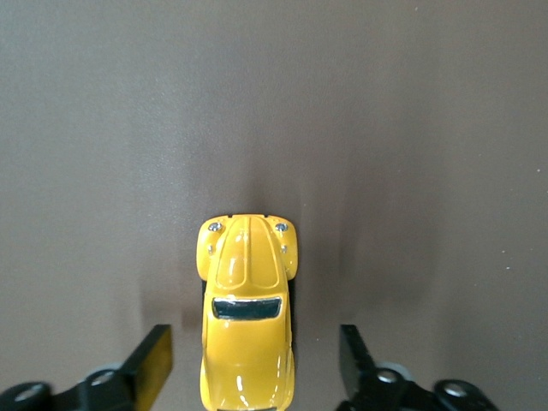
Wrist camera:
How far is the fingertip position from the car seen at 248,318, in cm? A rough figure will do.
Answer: Distance is 3 cm.
